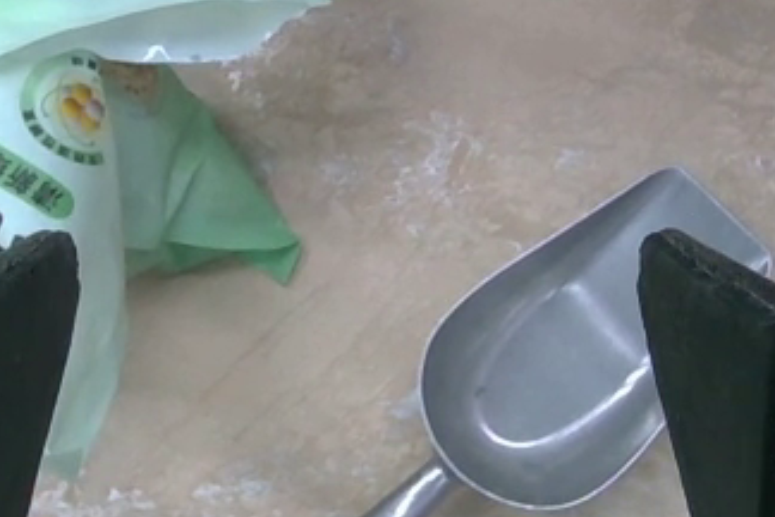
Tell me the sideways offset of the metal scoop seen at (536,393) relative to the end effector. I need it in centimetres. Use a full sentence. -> Taken left-right from the claw, the metal scoop seen at (536,393) is located 6.7 cm to the right.
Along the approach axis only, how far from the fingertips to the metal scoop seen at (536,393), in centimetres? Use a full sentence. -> The forward offset of the metal scoop seen at (536,393) from the gripper's fingertips along the tool axis is 7.2 cm.
